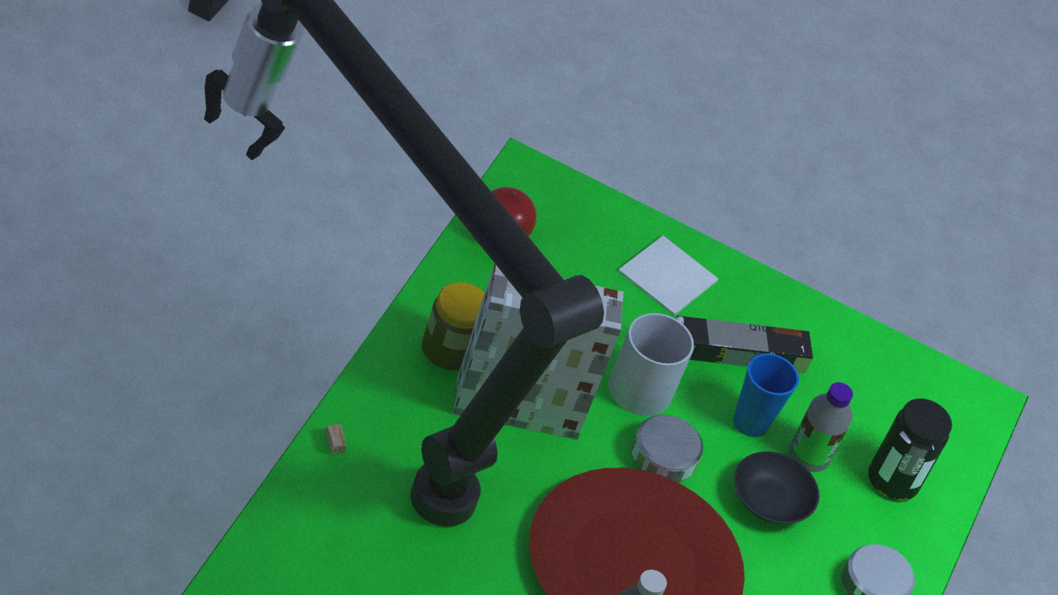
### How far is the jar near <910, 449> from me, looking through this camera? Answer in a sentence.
The estimated depth of the jar near <910, 449> from the camera is 3.15 m.

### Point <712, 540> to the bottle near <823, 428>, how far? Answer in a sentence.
The distance separating point <712, 540> and the bottle near <823, 428> is roughly 0.20 m.

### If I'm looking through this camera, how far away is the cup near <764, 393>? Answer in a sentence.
Looking through the camera, the cup near <764, 393> is about 3.17 m away.

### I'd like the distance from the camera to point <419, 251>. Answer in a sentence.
From the lens, point <419, 251> is about 4.55 m away.

